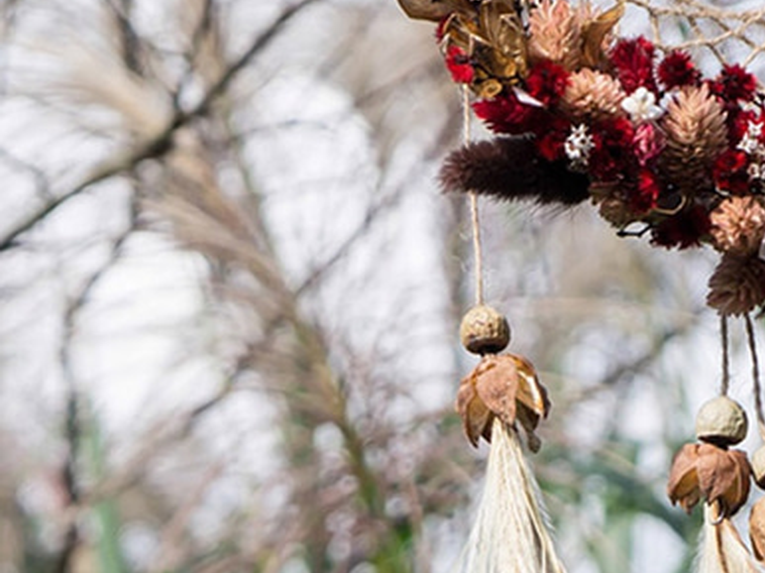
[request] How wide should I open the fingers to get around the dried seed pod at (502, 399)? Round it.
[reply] 0.03 m
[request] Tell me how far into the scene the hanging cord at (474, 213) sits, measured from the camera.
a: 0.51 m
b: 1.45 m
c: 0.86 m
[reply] c
